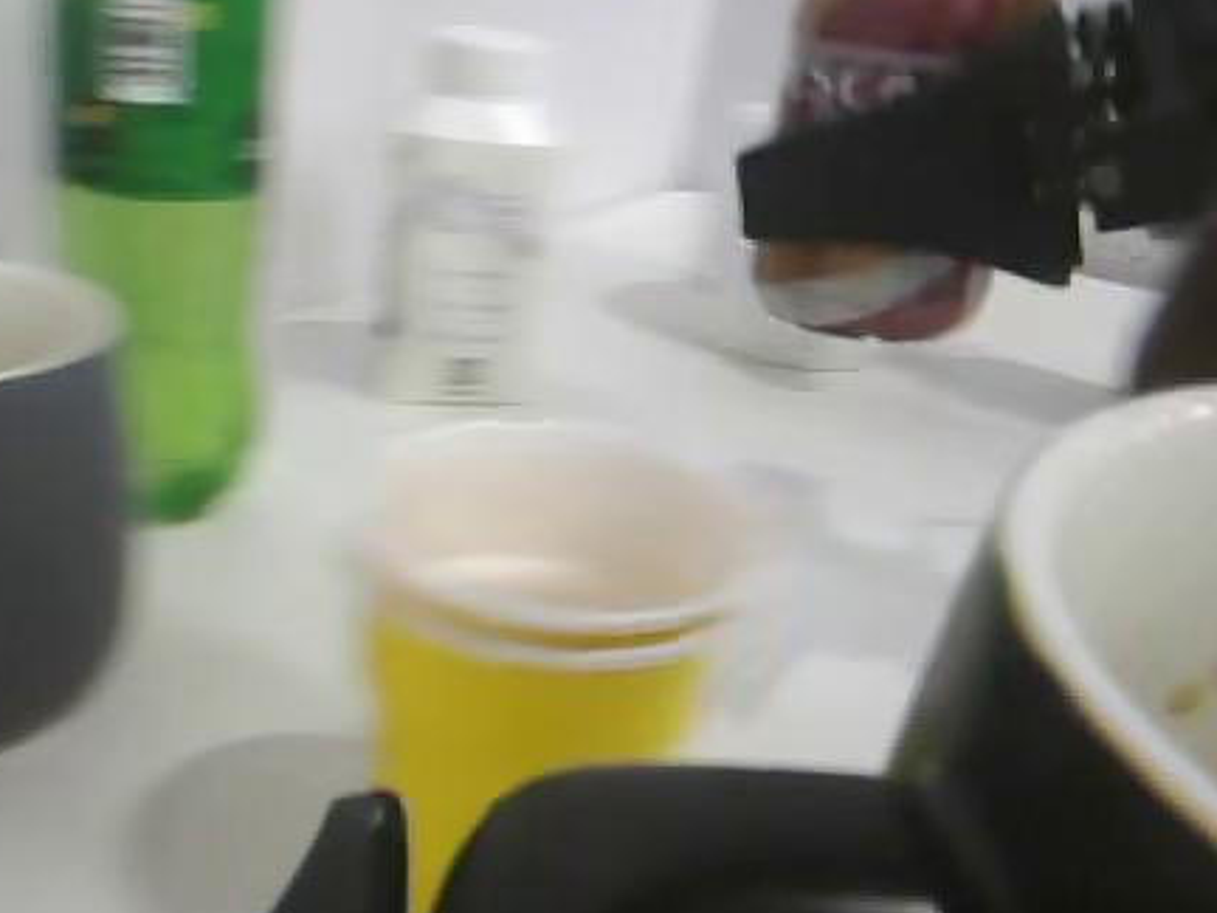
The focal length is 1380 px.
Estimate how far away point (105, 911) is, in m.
0.256
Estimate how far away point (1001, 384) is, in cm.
55.8
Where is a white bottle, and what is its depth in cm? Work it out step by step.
Pixel: (474, 150)
Edges: (455, 400), (485, 32)
Apparent span = √((485 − 455)² + (400 − 32)²) = 369 px
True span ≈ 12.2 cm
Depth = focal length × true span / apparent span = 1380 × 12.2 / 369 = 45.6 cm
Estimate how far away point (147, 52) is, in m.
0.338
